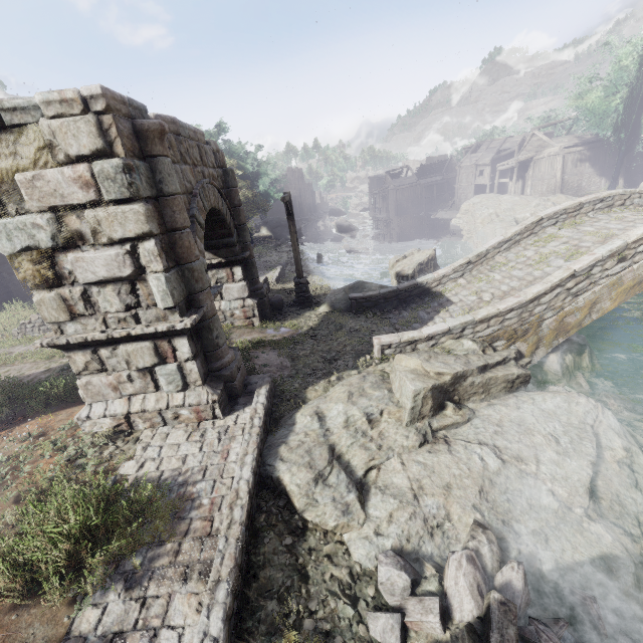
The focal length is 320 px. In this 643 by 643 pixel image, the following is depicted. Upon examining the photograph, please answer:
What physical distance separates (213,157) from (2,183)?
582cm

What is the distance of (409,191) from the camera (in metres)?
65.6

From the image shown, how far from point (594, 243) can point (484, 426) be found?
7.39 m

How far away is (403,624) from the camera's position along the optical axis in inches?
160

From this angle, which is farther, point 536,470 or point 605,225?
point 605,225

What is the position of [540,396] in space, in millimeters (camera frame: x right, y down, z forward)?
(5337, 1828, 7852)

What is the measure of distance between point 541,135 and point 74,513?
2001 inches

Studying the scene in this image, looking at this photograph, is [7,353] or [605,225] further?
[7,353]

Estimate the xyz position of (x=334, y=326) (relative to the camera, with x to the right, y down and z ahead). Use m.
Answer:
(0.46, 0.17, 11.74)

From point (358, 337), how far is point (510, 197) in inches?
1404

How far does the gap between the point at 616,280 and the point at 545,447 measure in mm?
5507

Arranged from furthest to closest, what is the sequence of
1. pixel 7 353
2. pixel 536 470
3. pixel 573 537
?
pixel 7 353 → pixel 536 470 → pixel 573 537

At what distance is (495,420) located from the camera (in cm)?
733

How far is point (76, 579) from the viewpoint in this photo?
430 cm

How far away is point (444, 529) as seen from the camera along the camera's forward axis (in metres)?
5.30

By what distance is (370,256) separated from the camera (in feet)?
106

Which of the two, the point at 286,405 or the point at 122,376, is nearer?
the point at 122,376

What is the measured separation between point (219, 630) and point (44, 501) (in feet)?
11.5

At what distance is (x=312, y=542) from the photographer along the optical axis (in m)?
4.94

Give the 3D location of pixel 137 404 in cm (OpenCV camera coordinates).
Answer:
(-391, 176, 682)

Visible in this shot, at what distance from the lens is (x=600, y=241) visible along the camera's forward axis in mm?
9961

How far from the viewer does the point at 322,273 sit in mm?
23938

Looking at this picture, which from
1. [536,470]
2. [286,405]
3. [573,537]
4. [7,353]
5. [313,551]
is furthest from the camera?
[7,353]
